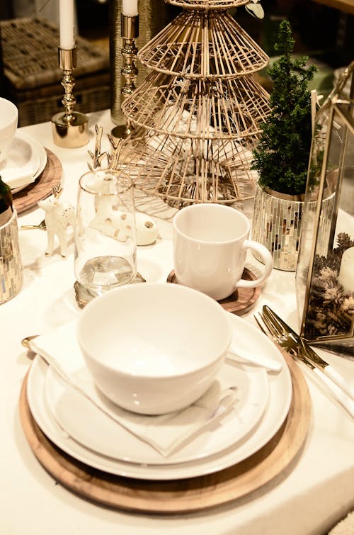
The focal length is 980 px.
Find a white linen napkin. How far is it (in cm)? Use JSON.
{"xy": [136, 424], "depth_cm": 93.2}
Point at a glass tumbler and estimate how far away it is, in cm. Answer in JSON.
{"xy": [105, 230], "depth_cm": 115.4}
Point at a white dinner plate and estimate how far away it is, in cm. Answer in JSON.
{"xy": [175, 469], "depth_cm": 90.1}
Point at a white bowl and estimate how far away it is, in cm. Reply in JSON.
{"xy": [153, 345], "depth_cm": 101.4}
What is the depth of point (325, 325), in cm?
109.9
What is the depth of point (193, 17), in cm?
130.3
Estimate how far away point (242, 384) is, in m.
0.988
